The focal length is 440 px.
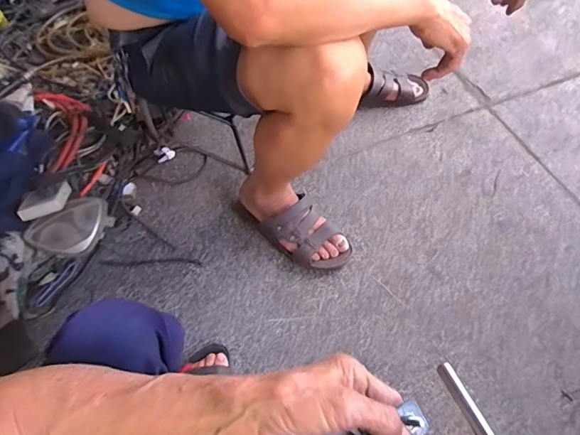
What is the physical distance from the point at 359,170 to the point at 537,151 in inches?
16.24

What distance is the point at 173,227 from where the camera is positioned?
1.007m

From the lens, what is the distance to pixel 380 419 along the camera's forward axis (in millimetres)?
292

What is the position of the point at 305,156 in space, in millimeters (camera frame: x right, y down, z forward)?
(23, -93, 680)

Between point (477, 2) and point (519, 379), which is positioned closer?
point (519, 379)

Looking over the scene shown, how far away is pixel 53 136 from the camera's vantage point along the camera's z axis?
108.3 cm

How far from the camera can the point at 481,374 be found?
0.777m

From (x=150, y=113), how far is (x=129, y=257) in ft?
1.294

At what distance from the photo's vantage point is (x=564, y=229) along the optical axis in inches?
35.91

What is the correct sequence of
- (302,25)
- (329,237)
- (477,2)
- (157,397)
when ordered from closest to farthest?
(157,397), (302,25), (329,237), (477,2)

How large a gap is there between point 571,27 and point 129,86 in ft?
3.944

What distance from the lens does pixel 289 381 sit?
29.8 centimetres

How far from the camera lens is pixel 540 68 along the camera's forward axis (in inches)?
46.07

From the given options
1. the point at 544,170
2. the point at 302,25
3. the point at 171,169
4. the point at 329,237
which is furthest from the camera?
the point at 171,169

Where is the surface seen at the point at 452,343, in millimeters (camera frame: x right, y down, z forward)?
(295, 229, 805)

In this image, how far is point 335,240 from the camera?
0.900 metres

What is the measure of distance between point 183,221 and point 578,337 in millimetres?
818

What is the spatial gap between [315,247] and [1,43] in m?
1.253

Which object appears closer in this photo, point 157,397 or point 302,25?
point 157,397

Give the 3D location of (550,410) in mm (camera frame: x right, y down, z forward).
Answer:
(434, 322, 740)

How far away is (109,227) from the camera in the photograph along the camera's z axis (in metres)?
1.003

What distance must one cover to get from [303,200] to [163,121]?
47.8 cm

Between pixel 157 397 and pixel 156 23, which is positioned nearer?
pixel 157 397
